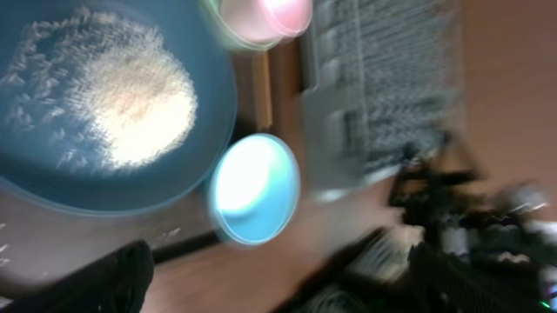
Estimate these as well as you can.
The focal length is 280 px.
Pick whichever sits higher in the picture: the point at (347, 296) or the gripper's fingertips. the gripper's fingertips
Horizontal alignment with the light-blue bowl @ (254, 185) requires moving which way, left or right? left
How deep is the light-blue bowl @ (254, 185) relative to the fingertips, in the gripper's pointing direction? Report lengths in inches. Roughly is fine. 9
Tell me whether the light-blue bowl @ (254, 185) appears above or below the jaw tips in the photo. above
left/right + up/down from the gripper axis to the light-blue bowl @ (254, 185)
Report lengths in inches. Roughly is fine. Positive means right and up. [-1, -5]
